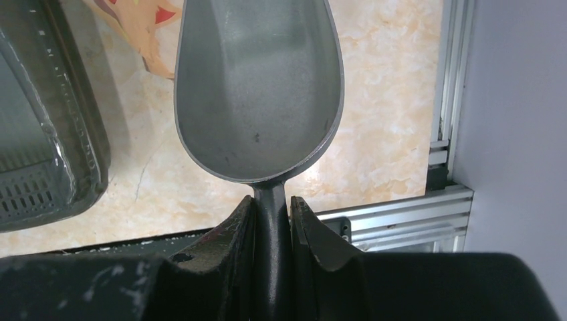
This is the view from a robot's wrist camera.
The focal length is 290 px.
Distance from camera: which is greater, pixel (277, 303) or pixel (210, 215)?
pixel (210, 215)

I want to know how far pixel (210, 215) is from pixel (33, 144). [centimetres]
24.7 cm

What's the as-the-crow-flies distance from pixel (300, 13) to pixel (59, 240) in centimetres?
48.1 cm

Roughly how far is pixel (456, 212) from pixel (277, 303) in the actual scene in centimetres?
49.9 cm

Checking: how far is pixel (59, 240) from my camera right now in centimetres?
42.7 cm

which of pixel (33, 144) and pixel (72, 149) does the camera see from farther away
pixel (33, 144)

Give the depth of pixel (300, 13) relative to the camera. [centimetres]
15.5 cm

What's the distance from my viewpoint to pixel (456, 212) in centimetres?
50.1 cm

